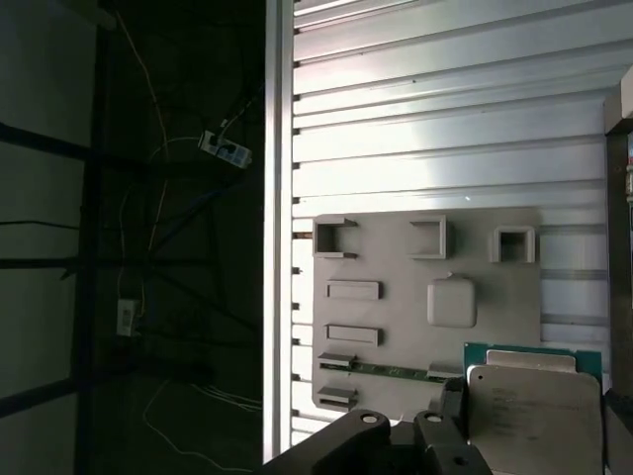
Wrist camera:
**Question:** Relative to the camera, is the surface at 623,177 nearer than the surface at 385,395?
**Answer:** Yes.

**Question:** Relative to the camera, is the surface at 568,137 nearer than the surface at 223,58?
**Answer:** Yes.

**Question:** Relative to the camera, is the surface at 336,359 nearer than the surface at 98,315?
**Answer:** Yes.

